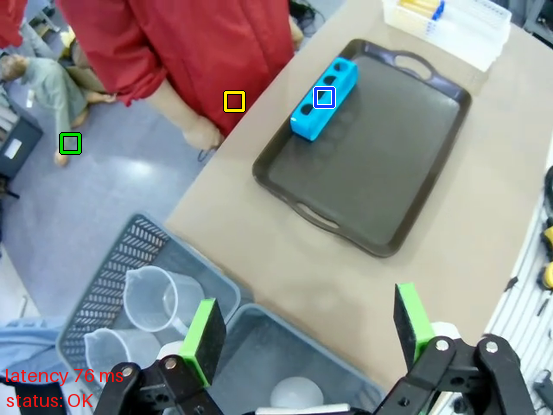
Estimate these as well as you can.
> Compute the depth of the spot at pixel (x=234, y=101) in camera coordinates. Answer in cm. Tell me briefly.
Estimated at 69.1 cm.
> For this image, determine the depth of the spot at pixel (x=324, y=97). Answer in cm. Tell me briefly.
About 52.7 cm.
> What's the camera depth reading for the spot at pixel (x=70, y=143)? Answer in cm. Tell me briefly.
187.1 cm, roughly.
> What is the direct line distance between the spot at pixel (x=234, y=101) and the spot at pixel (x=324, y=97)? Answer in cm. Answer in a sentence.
That's roughly 25.1 cm.
